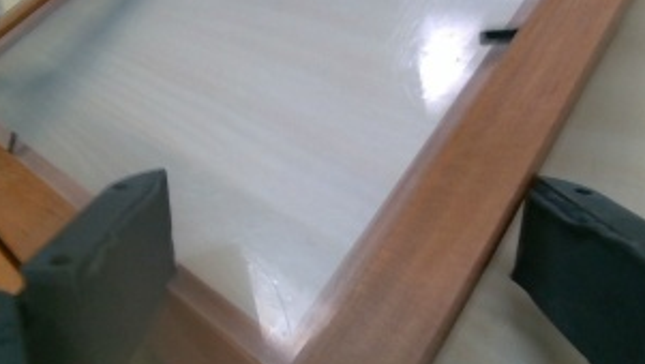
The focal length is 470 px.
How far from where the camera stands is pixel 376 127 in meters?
0.158

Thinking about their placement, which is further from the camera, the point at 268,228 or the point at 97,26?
the point at 97,26

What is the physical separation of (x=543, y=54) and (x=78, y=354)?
0.104 meters

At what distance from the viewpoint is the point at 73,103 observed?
231 mm

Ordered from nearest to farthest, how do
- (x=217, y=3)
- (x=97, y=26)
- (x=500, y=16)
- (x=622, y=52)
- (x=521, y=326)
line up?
(x=521, y=326) → (x=622, y=52) → (x=500, y=16) → (x=217, y=3) → (x=97, y=26)

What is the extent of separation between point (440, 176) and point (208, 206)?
0.322 ft

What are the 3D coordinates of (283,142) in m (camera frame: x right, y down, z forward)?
(-0.014, -0.015, 0.170)

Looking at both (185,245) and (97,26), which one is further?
(97,26)

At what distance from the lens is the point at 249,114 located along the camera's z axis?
18.3 cm

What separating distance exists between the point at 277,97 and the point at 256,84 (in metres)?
0.014

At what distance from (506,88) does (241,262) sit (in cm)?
9.4

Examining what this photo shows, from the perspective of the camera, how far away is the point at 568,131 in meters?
0.133

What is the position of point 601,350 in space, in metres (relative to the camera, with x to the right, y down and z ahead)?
(0.045, 0.027, 0.077)

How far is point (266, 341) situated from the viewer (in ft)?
0.392

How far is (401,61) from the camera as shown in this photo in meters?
0.168

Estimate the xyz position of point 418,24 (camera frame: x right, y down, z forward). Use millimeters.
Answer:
(36, -59, 173)

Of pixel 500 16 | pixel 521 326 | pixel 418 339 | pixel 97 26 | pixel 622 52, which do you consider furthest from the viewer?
pixel 97 26

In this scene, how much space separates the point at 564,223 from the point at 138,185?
0.078 m

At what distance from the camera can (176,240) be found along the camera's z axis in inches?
6.39

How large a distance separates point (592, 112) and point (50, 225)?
146 mm

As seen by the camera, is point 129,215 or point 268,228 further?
point 268,228

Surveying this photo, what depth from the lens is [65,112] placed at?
0.751 feet

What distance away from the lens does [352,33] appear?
18.4 centimetres
